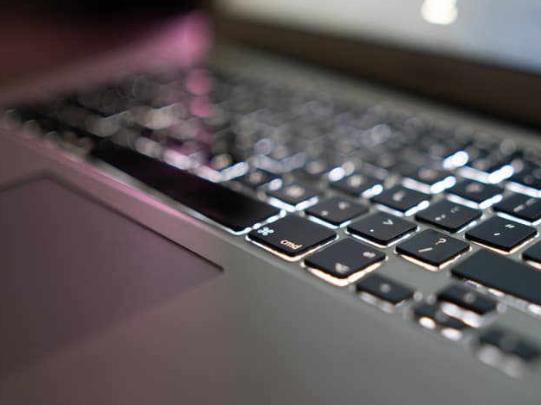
What's the straight distance from the shift key at (x=528, y=283) over to the black key cap at (x=189, y=188) (inches)? Reply in plain English.

Around 4.8 inches.

Which sits in front relative to the camera, the shift key at (x=528, y=283) or the black key cap at (x=189, y=188)? Reply in plain English.

The closer one is the shift key.

